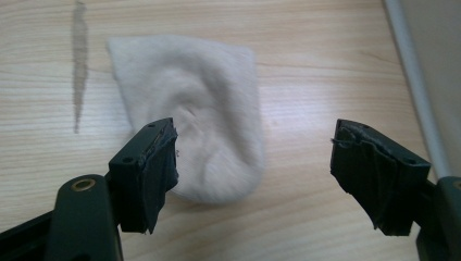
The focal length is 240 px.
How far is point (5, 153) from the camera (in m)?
0.131
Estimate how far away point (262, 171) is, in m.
0.156
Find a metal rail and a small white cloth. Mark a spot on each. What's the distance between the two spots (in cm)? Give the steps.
Metal rail: pixel (412, 82), depth ≈ 18.5 cm
Small white cloth: pixel (189, 114), depth ≈ 15.4 cm
Difference in the image plane ≈ 17.3 cm
Depth difference = 18.5 − 15.4 = 3.1 cm
Total distance = √(difference in the image plane² + depth difference²) = √(17.3² + 3.1²) = 17.6 cm
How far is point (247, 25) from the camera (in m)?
0.174
